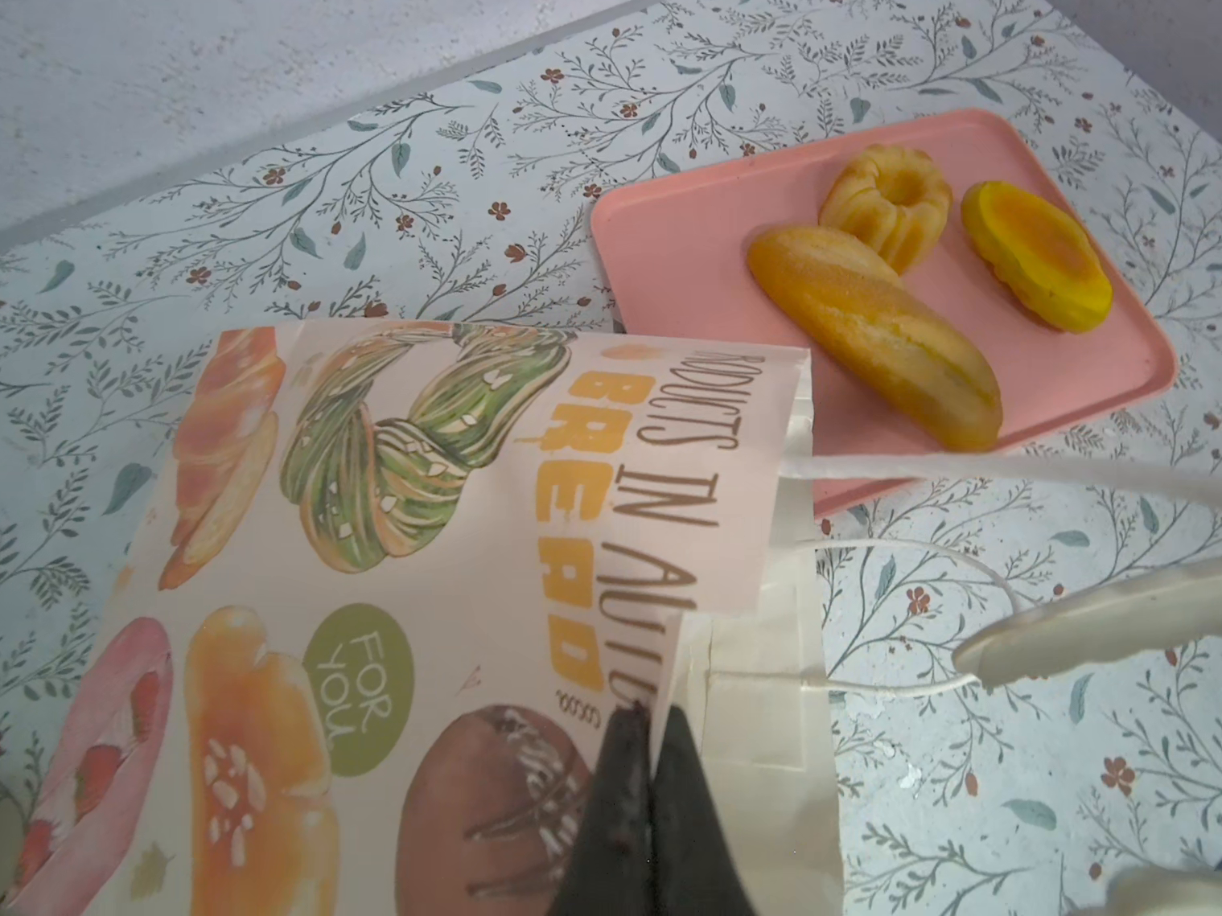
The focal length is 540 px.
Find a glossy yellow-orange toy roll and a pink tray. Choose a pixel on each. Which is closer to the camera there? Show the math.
Glossy yellow-orange toy roll: at (818, 270), depth ≈ 35.6 cm
Pink tray: at (673, 227), depth ≈ 41.8 cm
Depths: 35.6 < 41.8
Answer: glossy yellow-orange toy roll
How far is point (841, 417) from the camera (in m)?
0.371
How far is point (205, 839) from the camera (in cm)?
14.3
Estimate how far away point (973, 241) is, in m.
0.414
